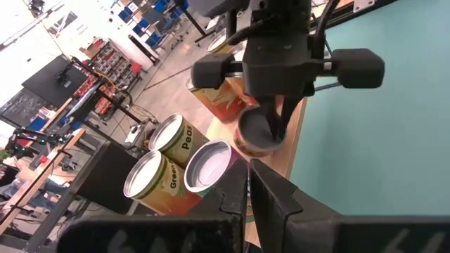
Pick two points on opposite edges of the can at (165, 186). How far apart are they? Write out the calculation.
True size ≈ 6.0 cm
Edge pixels: (149, 208), (179, 167)
Apparent size = √((179 − 149)² + (208 − 167)²) = 51 px
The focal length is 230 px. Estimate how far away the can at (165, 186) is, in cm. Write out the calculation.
Distance from the camera = focal length × true size ÷ apparent size = 230 × 6.0 ÷ 51 = 27.1 cm
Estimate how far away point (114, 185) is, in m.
2.38
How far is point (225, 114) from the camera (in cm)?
40.7
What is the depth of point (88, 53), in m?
4.79
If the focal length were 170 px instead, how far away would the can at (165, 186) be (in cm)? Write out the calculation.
Distance from the camera = focal length × true size ÷ apparent size = 170 × 6.0 ÷ 51 = 20.0 cm
